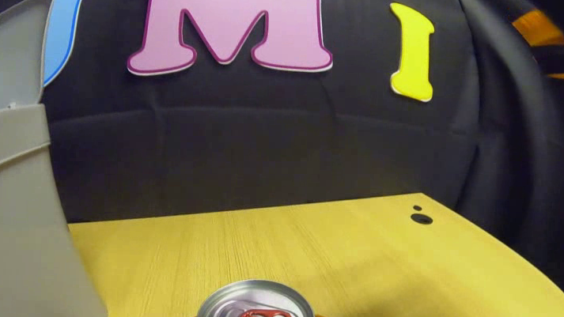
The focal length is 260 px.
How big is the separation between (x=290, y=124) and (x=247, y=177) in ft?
0.493

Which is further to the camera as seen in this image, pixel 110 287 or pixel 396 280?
pixel 396 280

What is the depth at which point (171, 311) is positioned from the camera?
0.239 meters

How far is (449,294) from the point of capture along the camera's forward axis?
0.279 meters

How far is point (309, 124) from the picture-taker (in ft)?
1.647

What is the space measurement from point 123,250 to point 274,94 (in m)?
0.423

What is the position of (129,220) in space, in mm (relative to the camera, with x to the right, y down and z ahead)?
(-326, 138, 454)

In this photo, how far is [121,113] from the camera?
391 millimetres

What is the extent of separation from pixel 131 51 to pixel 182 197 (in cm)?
34.8

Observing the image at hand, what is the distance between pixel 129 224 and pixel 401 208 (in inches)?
25.19

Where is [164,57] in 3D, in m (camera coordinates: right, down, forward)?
(-0.193, -0.214, 0.381)

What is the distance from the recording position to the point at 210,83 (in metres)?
0.423

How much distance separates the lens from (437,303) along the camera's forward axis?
0.865 ft

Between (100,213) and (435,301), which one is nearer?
(435,301)

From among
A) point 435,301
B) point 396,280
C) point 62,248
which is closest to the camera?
point 62,248

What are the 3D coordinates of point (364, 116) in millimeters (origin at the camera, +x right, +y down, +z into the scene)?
(176, -108, 522)

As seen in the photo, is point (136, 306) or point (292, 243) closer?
point (136, 306)

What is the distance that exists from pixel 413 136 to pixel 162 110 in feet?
1.833

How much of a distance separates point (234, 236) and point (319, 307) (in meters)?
0.222

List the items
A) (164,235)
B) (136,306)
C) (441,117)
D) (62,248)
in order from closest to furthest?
(62,248)
(136,306)
(164,235)
(441,117)

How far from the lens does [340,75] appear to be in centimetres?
47.6

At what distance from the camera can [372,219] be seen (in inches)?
20.47

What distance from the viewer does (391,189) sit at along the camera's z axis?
2.066ft
